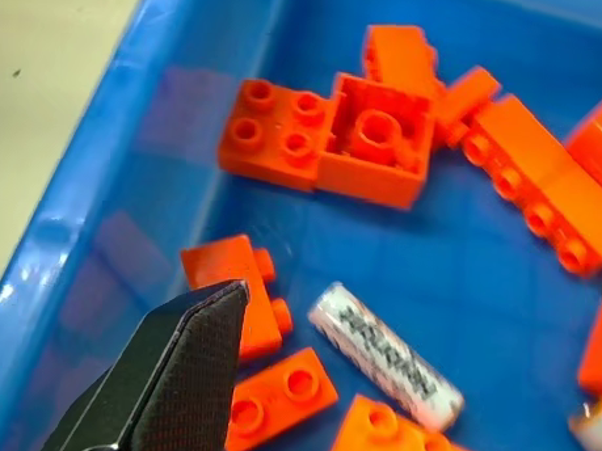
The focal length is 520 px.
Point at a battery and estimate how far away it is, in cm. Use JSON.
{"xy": [387, 361], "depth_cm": 13.7}
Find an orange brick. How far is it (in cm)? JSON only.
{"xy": [294, 388], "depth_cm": 13.5}
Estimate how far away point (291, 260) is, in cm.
15.4
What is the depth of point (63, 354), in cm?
8.7
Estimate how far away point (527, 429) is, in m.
0.14
